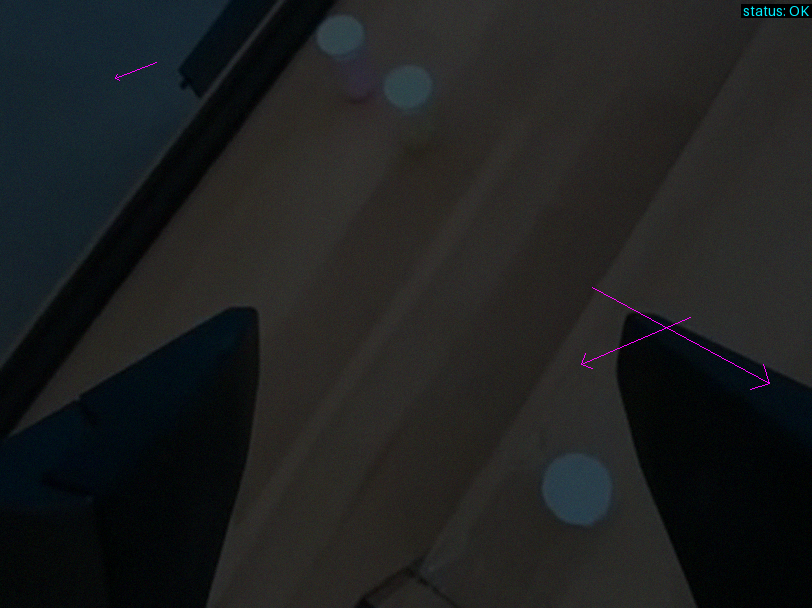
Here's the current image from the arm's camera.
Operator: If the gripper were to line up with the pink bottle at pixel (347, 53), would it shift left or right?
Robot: left
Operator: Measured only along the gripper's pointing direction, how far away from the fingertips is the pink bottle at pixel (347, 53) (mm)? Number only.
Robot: 348
